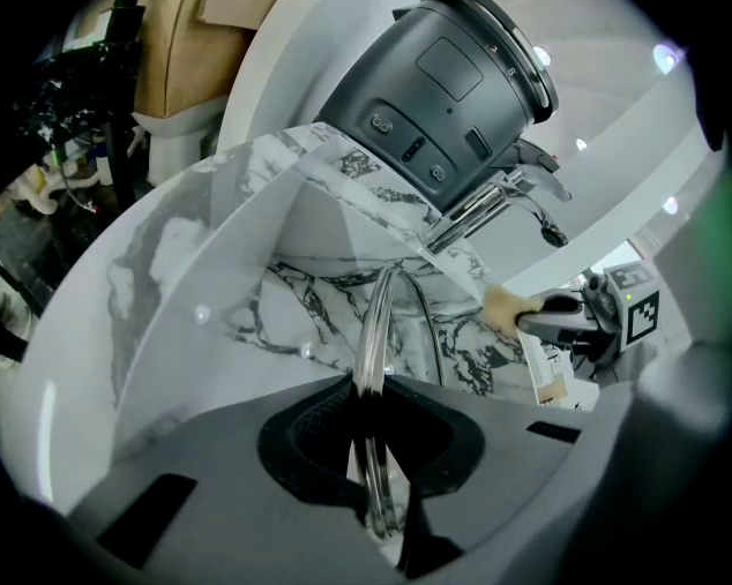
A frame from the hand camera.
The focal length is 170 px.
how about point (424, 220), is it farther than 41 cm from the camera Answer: no
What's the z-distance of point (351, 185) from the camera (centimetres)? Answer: 20.6 cm
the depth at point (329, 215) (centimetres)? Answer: 18.3 cm
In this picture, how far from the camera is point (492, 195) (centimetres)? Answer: 17.8 cm
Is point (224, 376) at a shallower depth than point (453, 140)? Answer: yes
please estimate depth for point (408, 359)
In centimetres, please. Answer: 29.7 cm
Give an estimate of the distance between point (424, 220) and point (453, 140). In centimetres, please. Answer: 39.6 cm
